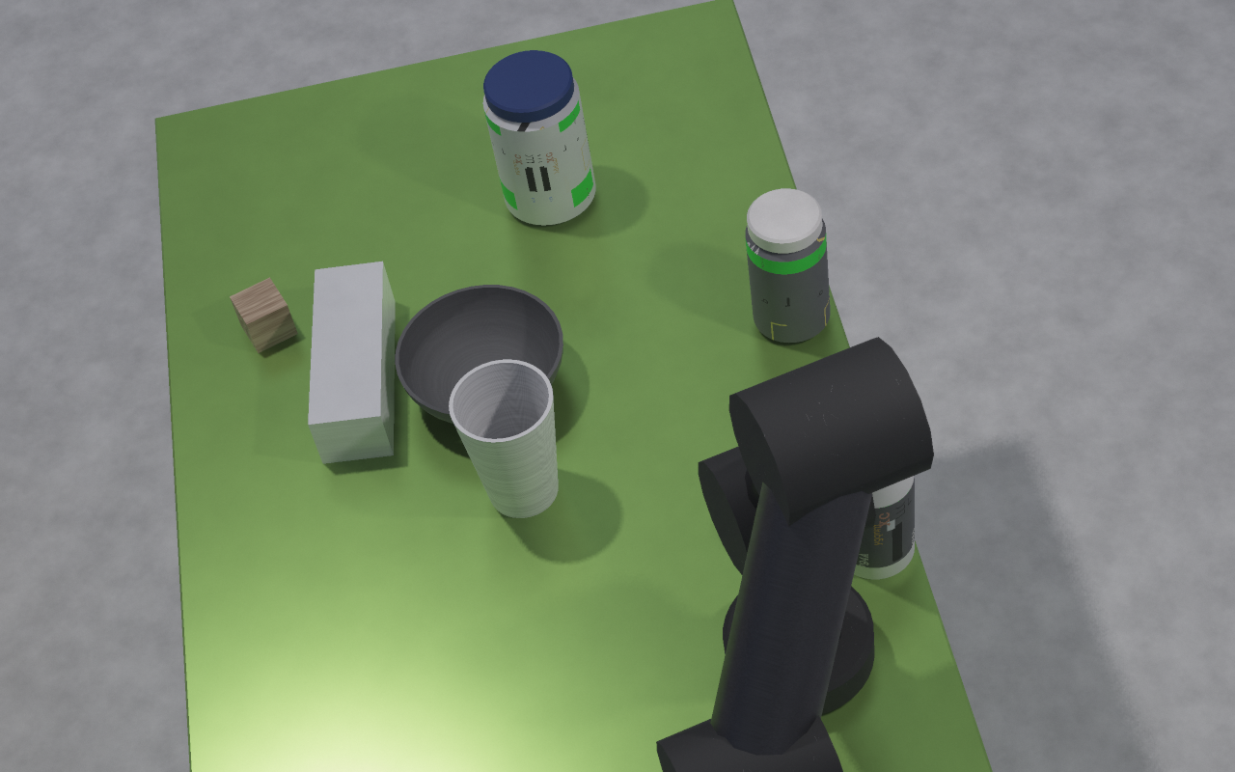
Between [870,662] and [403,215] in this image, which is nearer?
[870,662]

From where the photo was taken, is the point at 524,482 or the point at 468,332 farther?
the point at 468,332

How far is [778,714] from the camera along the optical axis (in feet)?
3.758

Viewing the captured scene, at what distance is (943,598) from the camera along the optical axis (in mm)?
2356

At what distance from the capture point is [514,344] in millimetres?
1661

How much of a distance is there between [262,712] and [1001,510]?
1181 millimetres

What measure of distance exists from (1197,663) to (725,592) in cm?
96.3

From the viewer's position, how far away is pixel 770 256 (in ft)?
5.116

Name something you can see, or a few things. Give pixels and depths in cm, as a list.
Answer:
- jar [787,265]: 156.0 cm

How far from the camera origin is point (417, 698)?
1473mm

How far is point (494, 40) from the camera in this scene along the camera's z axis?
3.044m

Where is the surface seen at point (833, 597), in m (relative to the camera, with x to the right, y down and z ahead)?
(0.119, 0.117, 1.137)

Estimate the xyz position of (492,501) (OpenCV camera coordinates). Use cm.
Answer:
(-9.5, 8.7, 156.0)

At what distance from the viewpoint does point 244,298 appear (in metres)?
1.687

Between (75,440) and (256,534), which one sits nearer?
(256,534)

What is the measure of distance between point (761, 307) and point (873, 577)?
245mm

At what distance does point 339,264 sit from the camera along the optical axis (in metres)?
1.749

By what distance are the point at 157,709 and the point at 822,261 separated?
1.159 metres
